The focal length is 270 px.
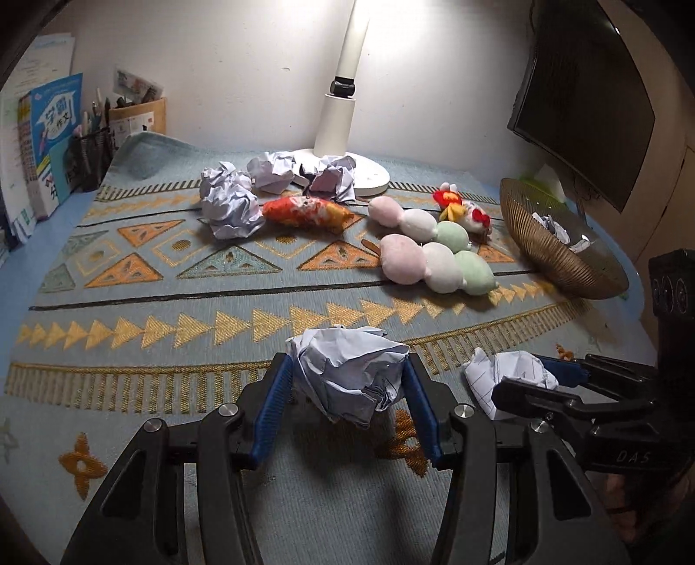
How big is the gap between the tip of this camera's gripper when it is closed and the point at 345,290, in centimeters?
8.2

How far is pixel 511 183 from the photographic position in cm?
35.6

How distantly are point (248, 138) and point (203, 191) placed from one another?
0.19 m

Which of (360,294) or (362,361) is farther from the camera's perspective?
(360,294)

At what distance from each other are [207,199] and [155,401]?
167mm

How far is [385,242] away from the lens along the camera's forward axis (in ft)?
0.72

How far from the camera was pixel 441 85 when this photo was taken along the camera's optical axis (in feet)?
1.19

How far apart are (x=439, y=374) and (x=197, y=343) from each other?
0.522ft

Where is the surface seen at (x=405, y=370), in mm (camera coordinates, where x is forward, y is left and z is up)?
(105, -25, -33)

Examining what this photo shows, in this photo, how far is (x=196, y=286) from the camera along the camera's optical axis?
0.18 meters

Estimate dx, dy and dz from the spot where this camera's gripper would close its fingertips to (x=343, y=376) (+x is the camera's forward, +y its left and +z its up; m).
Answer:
(-0.031, 0.000, 0.001)

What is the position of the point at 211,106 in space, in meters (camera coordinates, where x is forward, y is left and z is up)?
(0.306, 0.207, 0.287)

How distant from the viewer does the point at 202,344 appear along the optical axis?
14.8 centimetres

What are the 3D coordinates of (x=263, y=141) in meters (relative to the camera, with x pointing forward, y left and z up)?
(0.378, 0.133, 0.245)

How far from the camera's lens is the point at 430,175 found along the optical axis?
0.46 m

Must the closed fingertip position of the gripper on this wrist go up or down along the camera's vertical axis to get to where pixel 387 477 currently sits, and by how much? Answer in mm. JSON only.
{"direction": "down", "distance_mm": 64}

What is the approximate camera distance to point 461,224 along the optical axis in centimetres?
29.2

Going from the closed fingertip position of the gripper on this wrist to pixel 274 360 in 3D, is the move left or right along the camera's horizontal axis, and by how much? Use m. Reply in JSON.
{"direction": "left", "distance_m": 0.029}

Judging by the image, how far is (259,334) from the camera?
16.2 centimetres

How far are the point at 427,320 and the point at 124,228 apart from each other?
30.9 cm

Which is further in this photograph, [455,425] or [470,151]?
[470,151]

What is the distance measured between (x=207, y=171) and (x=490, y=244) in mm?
350

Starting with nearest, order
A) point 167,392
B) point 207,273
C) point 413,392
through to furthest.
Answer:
point 413,392, point 167,392, point 207,273

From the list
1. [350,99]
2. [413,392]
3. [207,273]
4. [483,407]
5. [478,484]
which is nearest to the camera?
[478,484]

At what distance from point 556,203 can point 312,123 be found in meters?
0.47

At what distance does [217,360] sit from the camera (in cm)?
14.3

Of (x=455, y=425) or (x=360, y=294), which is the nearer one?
(x=455, y=425)
